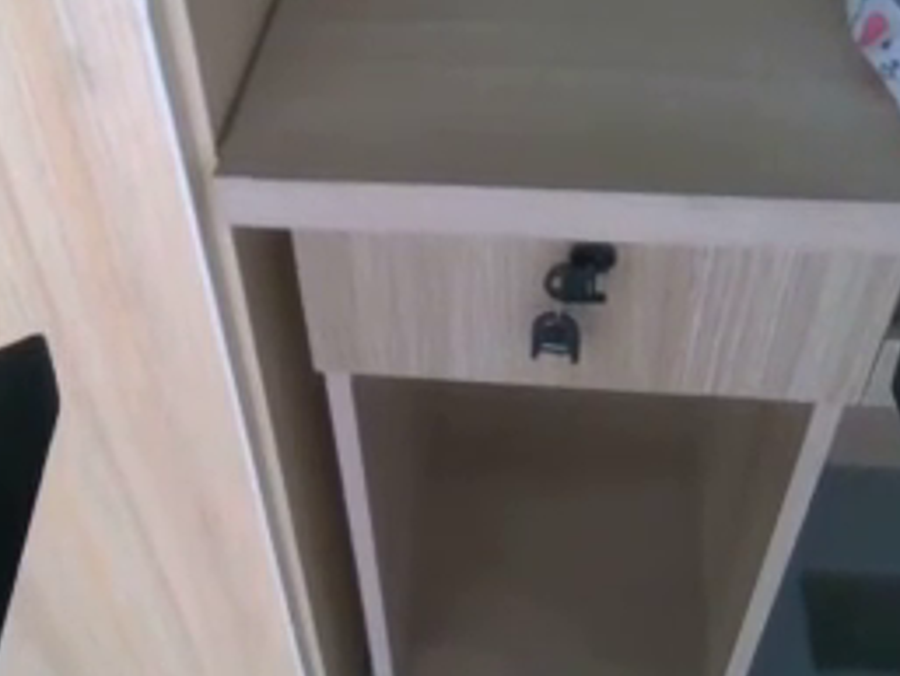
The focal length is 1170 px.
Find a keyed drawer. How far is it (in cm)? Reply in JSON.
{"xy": [726, 320], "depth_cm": 56.3}
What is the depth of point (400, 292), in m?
0.57
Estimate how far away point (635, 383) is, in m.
0.61
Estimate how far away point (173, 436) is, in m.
0.66
